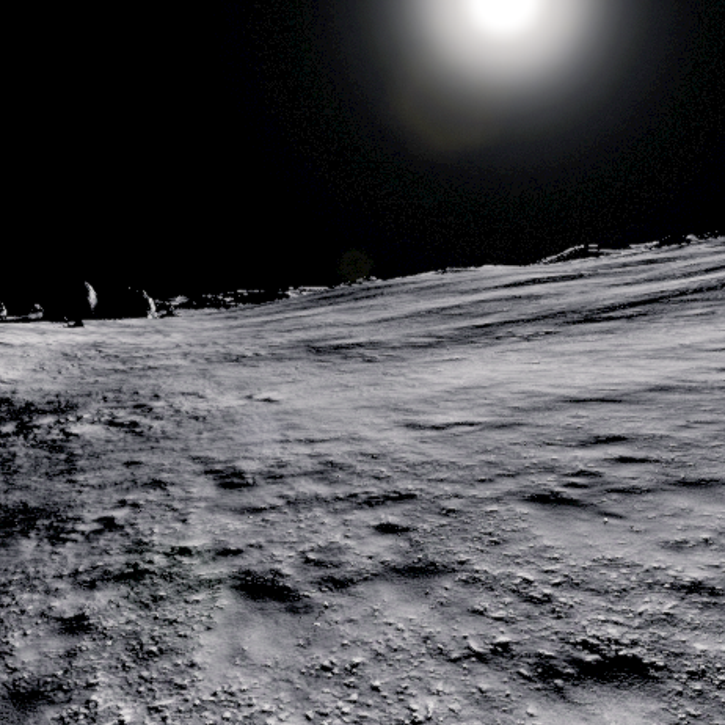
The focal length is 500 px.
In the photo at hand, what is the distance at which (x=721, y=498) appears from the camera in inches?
272

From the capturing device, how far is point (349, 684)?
14.6ft

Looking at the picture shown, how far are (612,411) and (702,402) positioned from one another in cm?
169

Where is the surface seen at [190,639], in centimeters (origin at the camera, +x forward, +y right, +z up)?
(533, -184, -294)

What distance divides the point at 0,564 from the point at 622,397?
42.4ft

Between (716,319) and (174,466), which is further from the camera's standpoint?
(716,319)

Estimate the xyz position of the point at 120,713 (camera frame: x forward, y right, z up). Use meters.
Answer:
(4.45, -2.17, -3.12)

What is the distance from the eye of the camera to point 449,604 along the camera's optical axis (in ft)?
17.7

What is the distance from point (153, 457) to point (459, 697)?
1063cm

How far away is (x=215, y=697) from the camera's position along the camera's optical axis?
4.49 metres

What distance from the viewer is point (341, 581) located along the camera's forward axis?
6.06 m

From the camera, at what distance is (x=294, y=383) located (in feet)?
68.0

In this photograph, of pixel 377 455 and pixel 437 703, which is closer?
pixel 437 703

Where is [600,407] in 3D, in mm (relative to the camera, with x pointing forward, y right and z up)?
(11749, 5197, -969)

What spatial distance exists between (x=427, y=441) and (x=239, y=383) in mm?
13155

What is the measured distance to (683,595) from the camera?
201 inches

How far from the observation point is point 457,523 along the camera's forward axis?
711cm

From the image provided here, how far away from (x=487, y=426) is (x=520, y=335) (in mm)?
15321

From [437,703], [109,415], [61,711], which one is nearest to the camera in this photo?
[437,703]

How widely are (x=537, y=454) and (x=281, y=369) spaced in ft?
54.8

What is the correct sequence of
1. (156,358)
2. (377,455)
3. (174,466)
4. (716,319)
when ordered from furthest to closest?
(156,358)
(716,319)
(174,466)
(377,455)

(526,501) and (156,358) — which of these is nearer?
(526,501)

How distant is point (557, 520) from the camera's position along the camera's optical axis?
6.86 m
